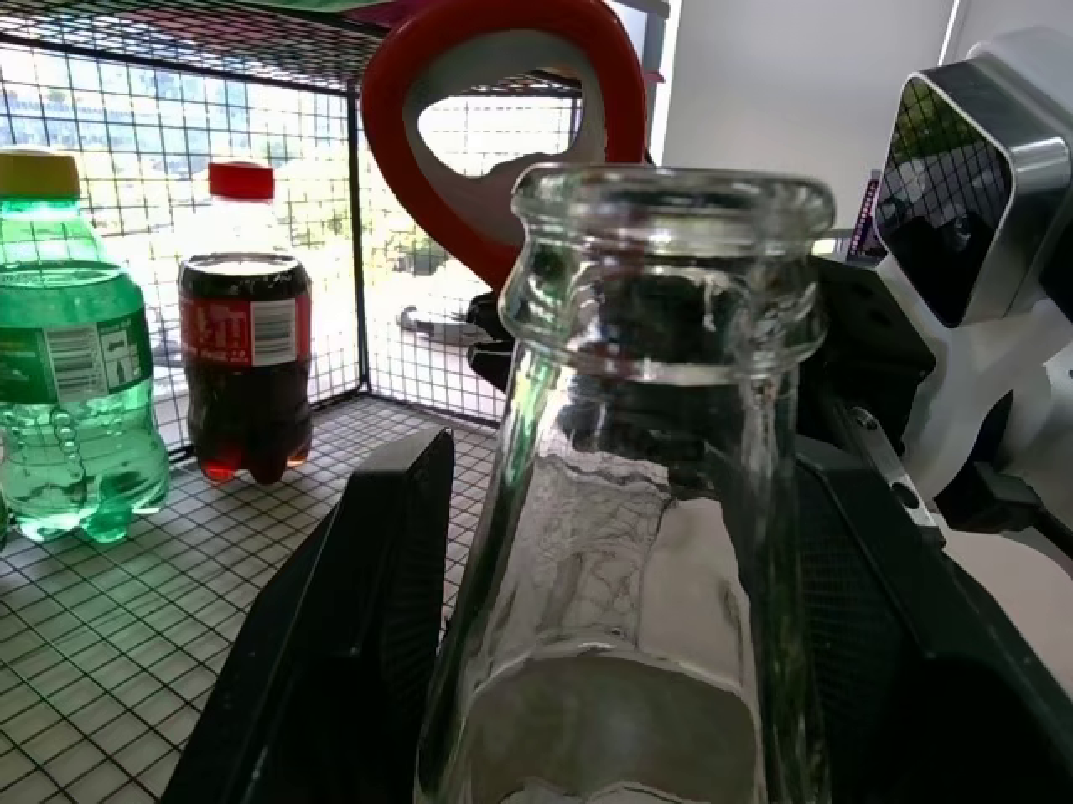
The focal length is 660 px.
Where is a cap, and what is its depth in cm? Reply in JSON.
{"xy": [243, 180], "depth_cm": 30.9}
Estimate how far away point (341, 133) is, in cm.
42.9
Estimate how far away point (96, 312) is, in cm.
26.1
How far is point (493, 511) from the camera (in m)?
0.075
